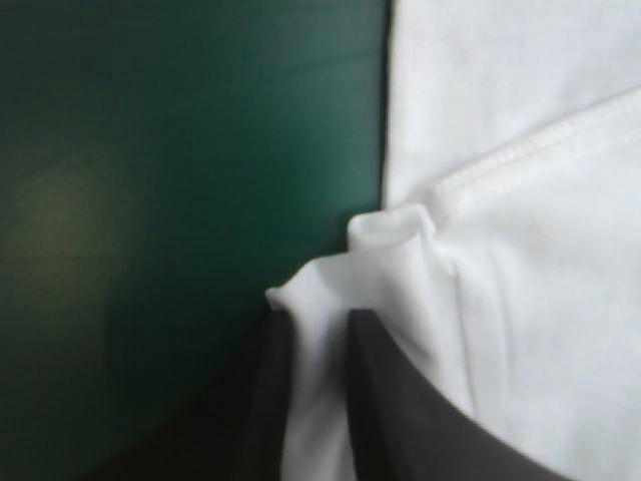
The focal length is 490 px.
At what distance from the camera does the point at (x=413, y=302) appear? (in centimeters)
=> 12.1 cm.
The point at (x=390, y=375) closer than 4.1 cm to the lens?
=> No.
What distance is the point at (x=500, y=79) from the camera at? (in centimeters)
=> 11.7 cm.
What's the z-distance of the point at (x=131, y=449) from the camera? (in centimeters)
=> 6.5 cm.
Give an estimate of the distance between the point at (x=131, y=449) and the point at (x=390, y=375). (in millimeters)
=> 43 mm.
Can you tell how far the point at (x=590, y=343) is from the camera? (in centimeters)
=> 13.1 cm.
